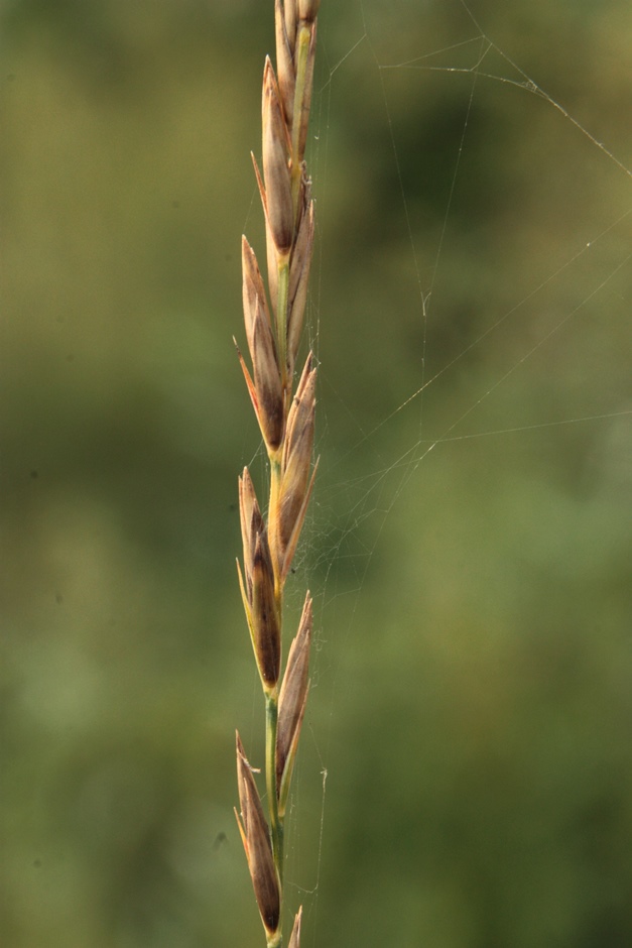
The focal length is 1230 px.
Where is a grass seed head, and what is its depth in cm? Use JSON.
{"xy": [257, 843], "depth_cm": 7.0}
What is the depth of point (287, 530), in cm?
7.3
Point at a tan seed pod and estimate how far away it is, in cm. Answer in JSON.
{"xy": [292, 704], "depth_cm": 7.5}
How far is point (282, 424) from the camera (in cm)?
7.2
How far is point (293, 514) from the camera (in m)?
0.073
